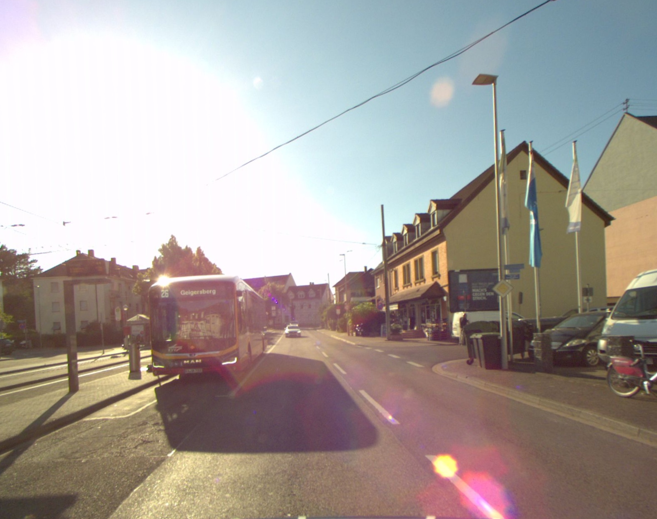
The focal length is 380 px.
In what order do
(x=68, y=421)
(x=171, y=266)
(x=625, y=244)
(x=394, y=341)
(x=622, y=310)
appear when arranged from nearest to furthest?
(x=68, y=421)
(x=622, y=310)
(x=394, y=341)
(x=625, y=244)
(x=171, y=266)

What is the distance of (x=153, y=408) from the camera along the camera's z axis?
7660mm

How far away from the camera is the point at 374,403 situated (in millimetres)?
7548

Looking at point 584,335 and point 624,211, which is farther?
point 624,211

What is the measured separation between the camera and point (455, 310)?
26.0 metres

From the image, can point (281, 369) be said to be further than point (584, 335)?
Yes

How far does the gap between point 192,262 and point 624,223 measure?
47.9 m

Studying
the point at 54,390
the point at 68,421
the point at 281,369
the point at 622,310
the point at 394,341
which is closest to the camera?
the point at 68,421

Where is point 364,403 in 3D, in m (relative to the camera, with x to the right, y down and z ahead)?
(0.73, 2.97, 7.58)

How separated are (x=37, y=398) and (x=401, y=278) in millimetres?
31542

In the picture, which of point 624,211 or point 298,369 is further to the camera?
point 624,211

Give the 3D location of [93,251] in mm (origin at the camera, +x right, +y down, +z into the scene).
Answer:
(-36929, -1171, 58341)

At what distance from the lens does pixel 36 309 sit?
51.7 metres

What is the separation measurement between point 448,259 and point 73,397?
76.3 feet

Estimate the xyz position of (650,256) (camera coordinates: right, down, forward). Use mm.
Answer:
(25217, 62, 32403)

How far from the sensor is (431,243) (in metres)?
29.5

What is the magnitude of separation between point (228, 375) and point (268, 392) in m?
1.62

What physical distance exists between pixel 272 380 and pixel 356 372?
289 cm

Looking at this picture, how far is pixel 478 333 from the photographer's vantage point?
41.4ft

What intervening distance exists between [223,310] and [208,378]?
9.91 feet

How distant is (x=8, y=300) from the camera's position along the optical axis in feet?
196

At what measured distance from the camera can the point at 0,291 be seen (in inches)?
2240

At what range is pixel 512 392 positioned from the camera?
817 centimetres
